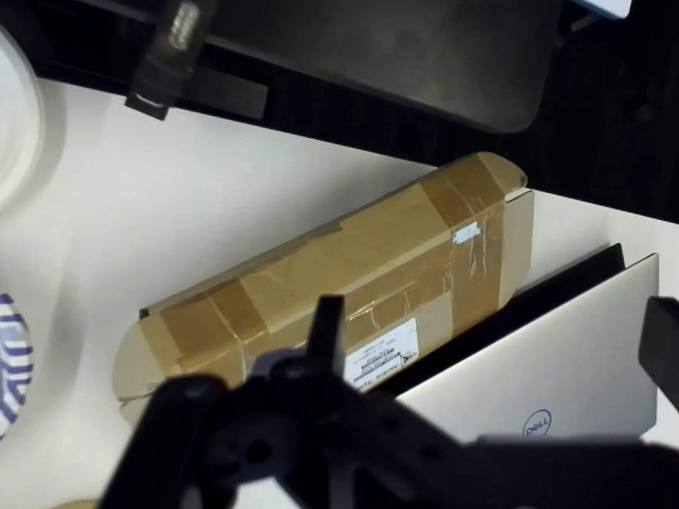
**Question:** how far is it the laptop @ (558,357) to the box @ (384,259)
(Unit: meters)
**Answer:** The distance from the laptop @ (558,357) to the box @ (384,259) is 0.25 m.

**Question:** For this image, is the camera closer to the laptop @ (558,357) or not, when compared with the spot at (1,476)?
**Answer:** No.

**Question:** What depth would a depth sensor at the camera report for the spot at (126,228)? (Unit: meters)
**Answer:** In this image, the depth of the spot at (126,228) is roughly 0.38 m.

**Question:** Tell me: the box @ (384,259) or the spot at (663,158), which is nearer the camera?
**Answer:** Comparing how far the box @ (384,259) and the spot at (663,158) are from the camera, the nearer is the box @ (384,259).

